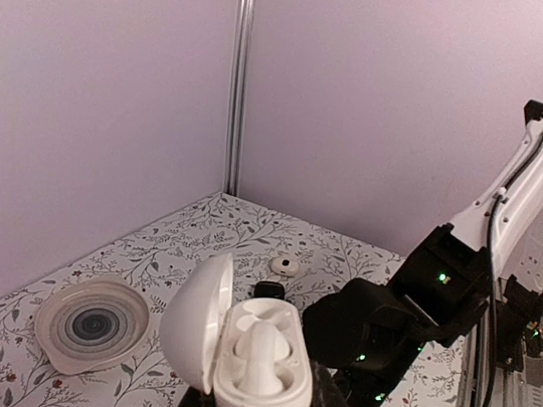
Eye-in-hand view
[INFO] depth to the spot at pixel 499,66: 0.561 m
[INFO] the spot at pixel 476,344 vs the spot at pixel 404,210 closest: The spot at pixel 476,344
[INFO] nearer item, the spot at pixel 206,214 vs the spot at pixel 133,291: The spot at pixel 133,291
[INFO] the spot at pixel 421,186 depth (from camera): 0.733 m
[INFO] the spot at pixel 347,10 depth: 0.685 m
